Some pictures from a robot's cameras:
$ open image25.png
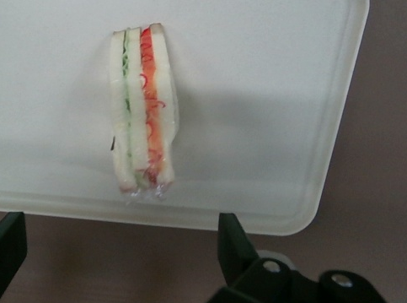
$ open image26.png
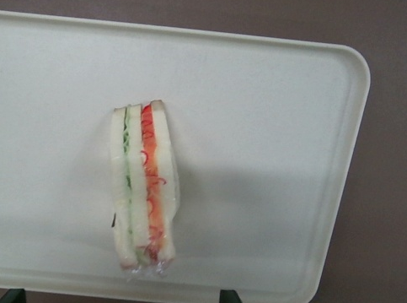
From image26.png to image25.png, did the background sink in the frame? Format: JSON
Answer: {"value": "no"}
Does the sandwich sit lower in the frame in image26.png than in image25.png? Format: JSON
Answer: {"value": "yes"}
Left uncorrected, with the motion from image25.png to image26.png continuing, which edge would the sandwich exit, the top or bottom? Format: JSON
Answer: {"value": "bottom"}
